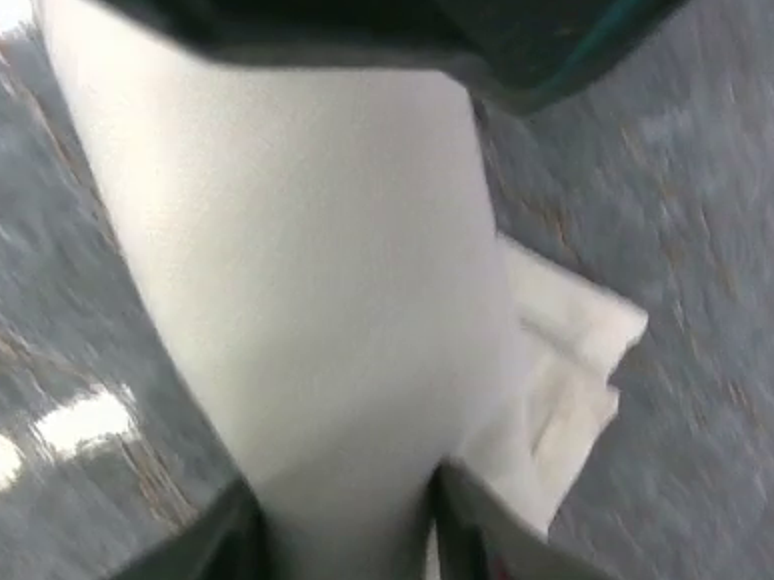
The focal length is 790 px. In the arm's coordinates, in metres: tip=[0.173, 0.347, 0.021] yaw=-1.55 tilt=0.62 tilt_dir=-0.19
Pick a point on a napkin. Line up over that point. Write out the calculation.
Napkin: pixel (291, 241)
Spot straight below the gripper: (356, 471)
Gap right in the image ≈ -0.012 m
Gap up in the image ≈ 0.046 m
Image right, in the arm's axes = (cos(yaw), sin(yaw)) = (cos(-1.55), sin(-1.55)) = (0.021, -1.000)
Image up, in the arm's axes = (-sin(yaw), cos(yaw)) = (1.000, 0.021)
Move = gap right × image right + gap up × image up = -0.012 × (0.021, -1.000) + 0.046 × (1.000, 0.021) = (0.046, 0.013) m
Goal = tip + move = (0.173, 0.347) + (0.046, 0.013) = (0.219, 0.360) m
Distance to move = √(0.046² + 0.013²) = 0.048 m
Lined up to begin with (within 0.02 m)? 0.048 ≥ 0.02, so no
